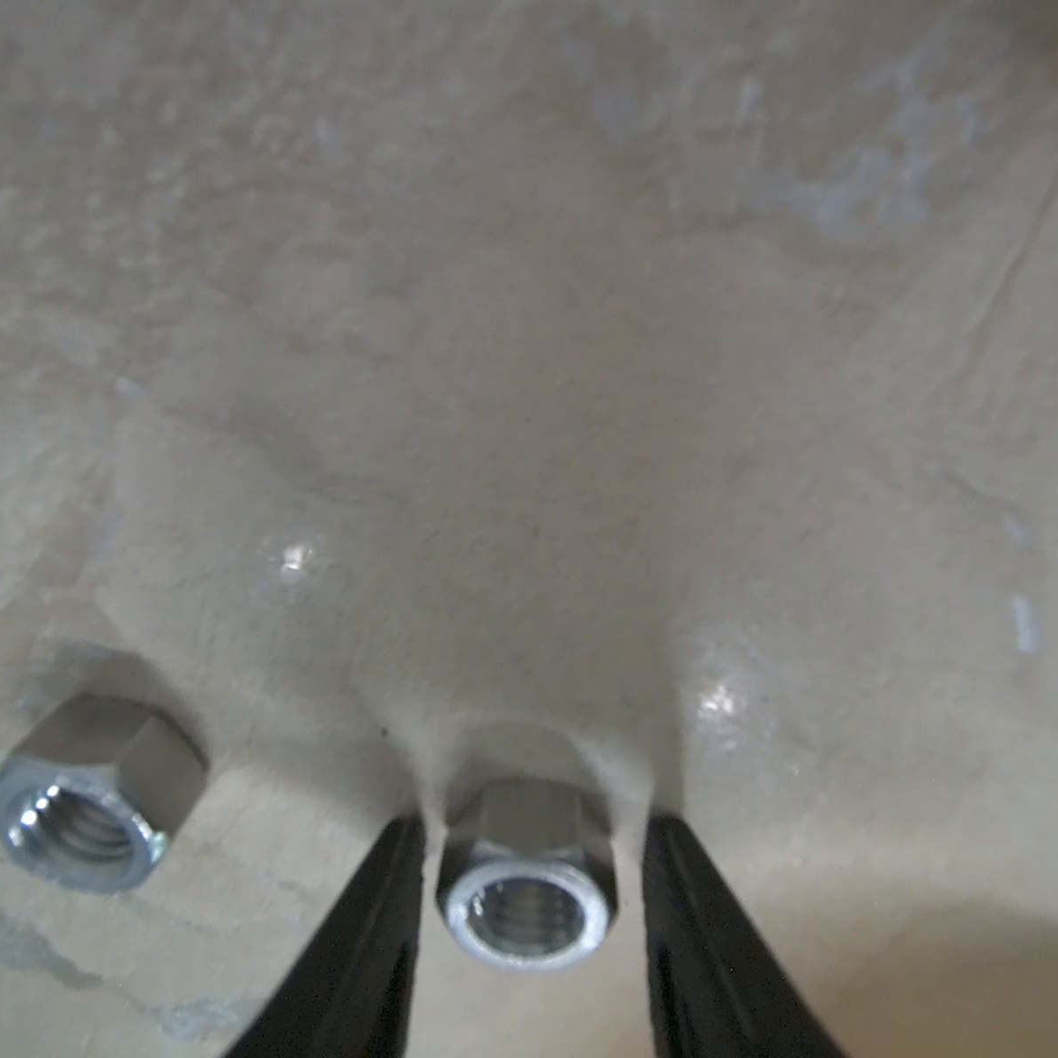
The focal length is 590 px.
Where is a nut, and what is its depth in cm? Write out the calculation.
Location: (93, 791)
Edge pixels: (43, 876), (145, 706)
Span in the image = √((145 - 43)² + (876 - 706)²) = 198 px
Physical span ≈ 2.7 cm
Depth = focal length · physical span / span in the image = 590 · 2.7 / 198 = 8.0 cm
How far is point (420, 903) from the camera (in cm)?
7.5
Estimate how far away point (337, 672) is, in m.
0.08
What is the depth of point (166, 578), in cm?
7.7
